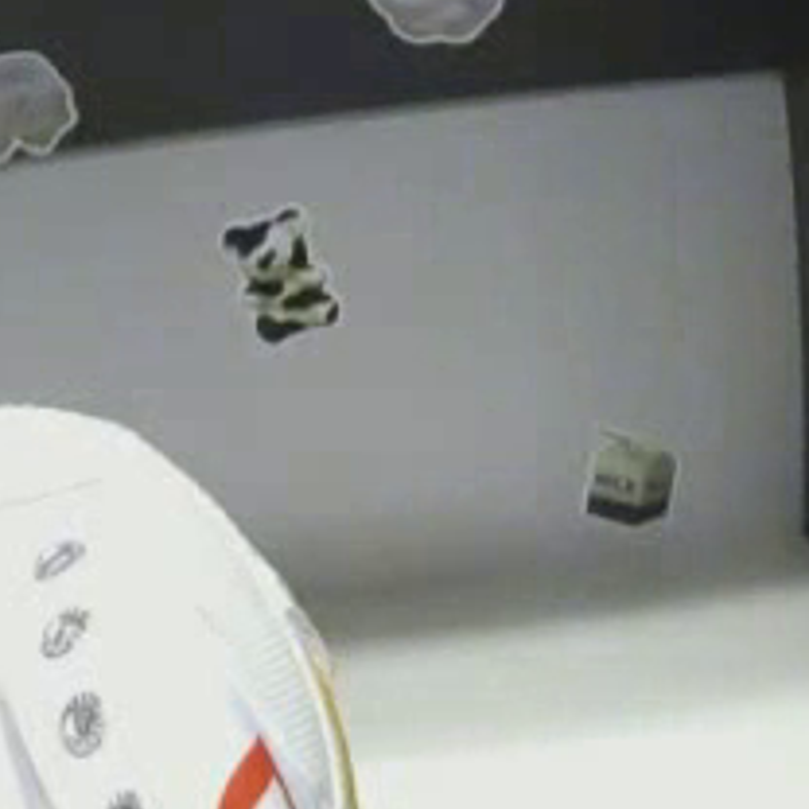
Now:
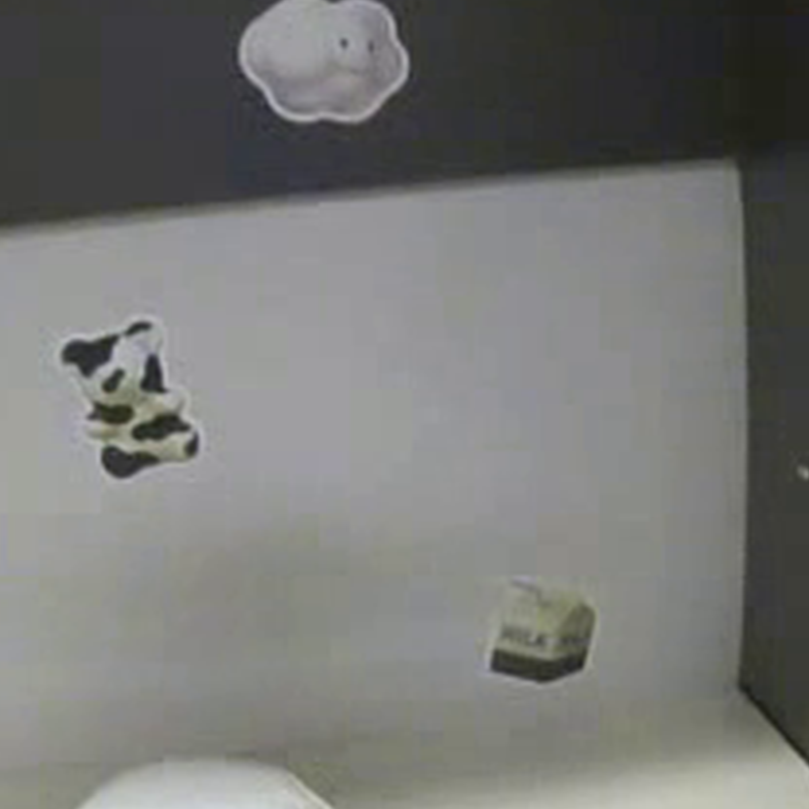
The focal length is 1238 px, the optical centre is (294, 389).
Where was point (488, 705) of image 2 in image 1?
[585, 544]
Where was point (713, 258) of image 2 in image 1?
[764, 150]
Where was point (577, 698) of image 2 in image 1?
[662, 536]
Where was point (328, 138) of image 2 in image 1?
[442, 56]
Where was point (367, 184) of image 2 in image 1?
[477, 94]
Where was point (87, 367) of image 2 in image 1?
[244, 249]
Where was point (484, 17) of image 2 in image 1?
out of view
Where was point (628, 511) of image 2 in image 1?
[699, 372]
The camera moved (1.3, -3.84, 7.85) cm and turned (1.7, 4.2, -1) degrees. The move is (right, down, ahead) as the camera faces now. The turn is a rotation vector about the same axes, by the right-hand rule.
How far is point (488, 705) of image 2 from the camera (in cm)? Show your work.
In image 1: (585, 544)
Lens distortion: too large to triangulate
Estimated depth: about 43.0 cm
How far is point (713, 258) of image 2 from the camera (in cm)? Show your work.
In image 1: (764, 150)
Lens distortion: too large to triangulate
Estimated depth: about 38.9 cm
